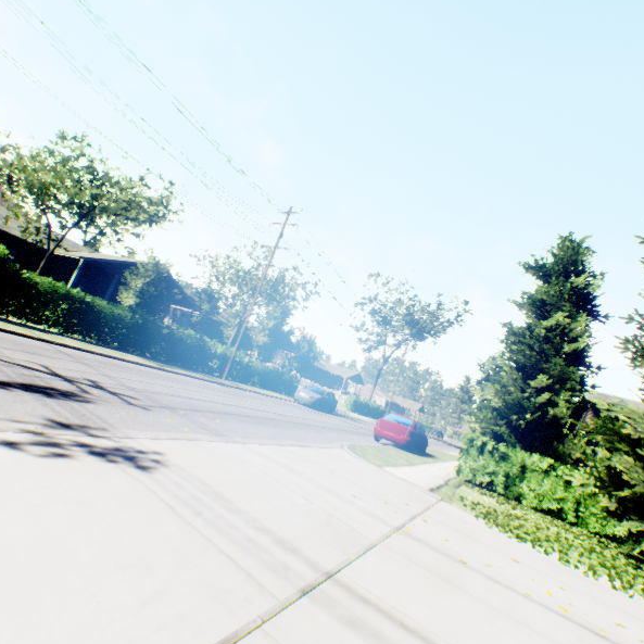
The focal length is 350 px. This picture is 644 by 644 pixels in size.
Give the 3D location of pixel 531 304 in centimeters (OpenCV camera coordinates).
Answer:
(1006, -81, 1677)

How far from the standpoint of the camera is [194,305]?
103 feet

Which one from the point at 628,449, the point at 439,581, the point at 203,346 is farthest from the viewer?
the point at 203,346

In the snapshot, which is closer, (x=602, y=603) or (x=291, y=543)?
(x=291, y=543)

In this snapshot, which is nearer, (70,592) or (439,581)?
(70,592)

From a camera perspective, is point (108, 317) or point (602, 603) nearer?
point (602, 603)

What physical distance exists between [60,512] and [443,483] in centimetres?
1014

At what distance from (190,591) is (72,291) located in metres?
16.4

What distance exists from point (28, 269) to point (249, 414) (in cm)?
2469

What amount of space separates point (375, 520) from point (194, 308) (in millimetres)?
30170

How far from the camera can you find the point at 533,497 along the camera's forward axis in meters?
12.1

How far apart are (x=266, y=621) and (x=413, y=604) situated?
1574mm

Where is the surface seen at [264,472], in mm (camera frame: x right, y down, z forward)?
(-868, 2275, 5238)

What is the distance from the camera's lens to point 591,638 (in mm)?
3754

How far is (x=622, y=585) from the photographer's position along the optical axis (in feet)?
20.0

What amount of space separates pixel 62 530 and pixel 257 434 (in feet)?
19.8

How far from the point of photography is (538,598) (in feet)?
14.2

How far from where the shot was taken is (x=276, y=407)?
54.3 feet

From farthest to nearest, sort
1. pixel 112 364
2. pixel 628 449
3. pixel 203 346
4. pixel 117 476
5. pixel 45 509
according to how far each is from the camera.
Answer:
pixel 203 346, pixel 112 364, pixel 628 449, pixel 117 476, pixel 45 509

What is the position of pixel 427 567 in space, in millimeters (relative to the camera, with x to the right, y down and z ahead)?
(1222, 2857, 4077)

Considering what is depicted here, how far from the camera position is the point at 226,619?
2.17 metres

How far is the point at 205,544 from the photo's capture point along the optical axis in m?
2.86

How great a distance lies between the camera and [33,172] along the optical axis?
1720cm
